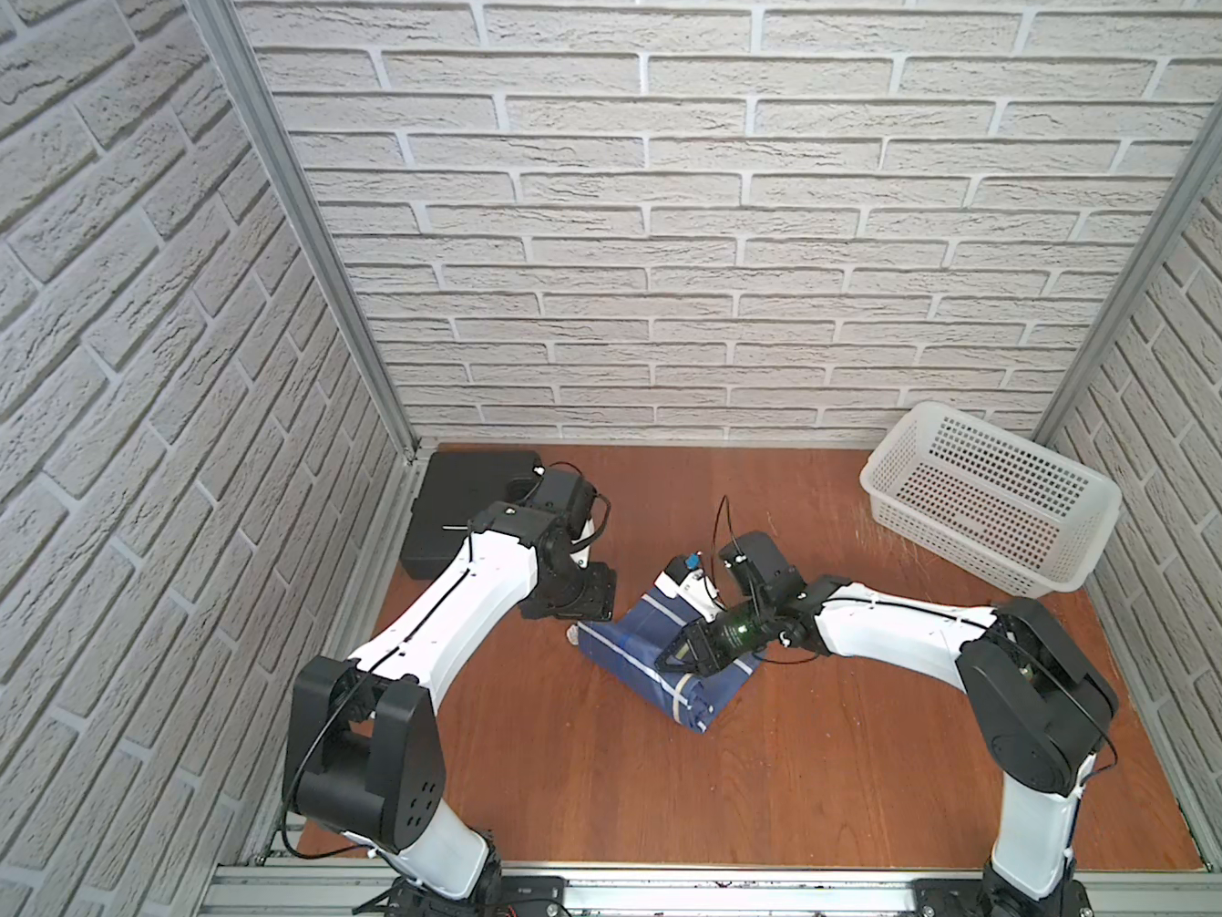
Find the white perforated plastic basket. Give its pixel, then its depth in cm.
(1021, 518), 112.0 cm
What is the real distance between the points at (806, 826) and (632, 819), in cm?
21.6
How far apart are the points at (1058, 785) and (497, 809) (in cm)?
63.8
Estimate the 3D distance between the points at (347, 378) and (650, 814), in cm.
81.5
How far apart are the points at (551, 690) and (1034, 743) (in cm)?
63.8
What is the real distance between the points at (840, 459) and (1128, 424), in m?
0.45
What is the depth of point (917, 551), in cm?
108.3
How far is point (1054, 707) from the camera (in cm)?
51.6
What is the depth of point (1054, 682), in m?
0.54
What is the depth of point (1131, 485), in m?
1.01
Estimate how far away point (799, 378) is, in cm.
116.0
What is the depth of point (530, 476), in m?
1.10
